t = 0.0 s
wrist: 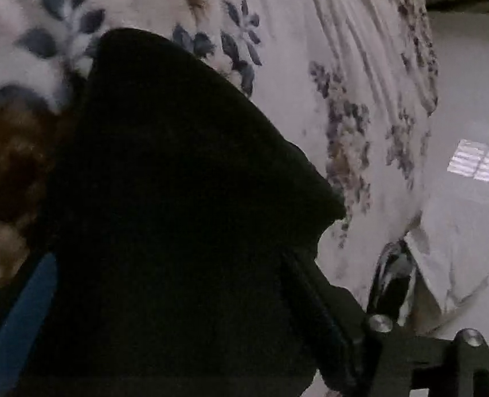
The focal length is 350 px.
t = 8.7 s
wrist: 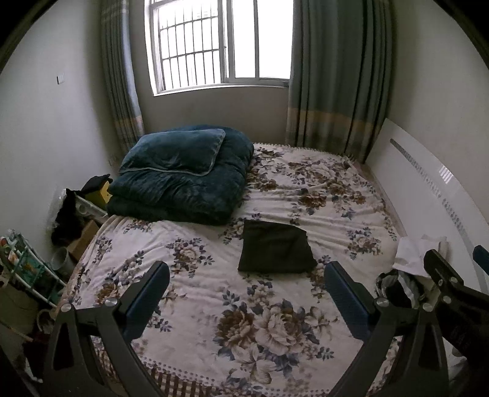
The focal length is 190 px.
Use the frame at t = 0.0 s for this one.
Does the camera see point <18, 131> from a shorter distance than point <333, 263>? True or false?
true
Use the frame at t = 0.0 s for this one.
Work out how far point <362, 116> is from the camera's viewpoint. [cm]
50.1
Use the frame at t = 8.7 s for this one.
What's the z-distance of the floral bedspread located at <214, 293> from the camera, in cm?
70.1
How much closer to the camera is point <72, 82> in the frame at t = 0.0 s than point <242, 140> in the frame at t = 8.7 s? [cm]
109.2
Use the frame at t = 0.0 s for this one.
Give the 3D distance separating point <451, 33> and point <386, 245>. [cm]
122.3
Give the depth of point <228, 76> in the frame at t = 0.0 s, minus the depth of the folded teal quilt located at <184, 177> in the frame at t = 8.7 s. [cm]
-73.7
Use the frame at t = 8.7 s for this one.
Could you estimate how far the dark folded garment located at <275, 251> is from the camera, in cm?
82.0
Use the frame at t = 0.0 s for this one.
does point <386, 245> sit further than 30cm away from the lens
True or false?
true
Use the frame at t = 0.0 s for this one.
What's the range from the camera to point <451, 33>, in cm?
126.9
